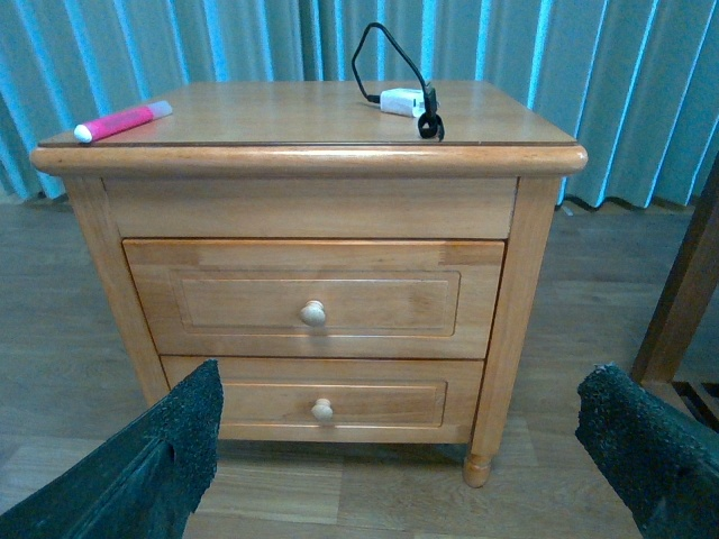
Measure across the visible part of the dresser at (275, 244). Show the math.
Physical size ≈ 45.0 cm
Opposite edges: (73, 206), (532, 294)
Apparent size = √((532 - 73)² + (294 - 206)²) = 467 px
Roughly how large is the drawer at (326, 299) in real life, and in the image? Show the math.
Physical size ≈ 36.5 cm
Opposite edges: (140, 298), (494, 300)
Apparent size = √((494 - 140)² + (300 - 298)²) = 354 px
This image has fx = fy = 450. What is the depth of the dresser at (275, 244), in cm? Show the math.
Distance = focal length · physical size / apparent size = 450 · 45.0 / 467 = 43.4 cm
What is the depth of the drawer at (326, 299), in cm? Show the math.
Distance = focal length · physical size / apparent size = 450 · 36.5 / 354 = 46.4 cm
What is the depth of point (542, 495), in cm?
62.8
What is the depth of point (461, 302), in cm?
45.4
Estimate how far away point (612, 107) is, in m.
1.310
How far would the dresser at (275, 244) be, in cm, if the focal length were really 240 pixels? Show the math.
Distance = focal length · physical size / apparent size = 240 · 45.0 / 467 = 23.1 cm
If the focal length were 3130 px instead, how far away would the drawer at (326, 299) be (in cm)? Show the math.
Distance = focal length · physical size / apparent size = 3130 · 36.5 / 354 = 322.7 cm
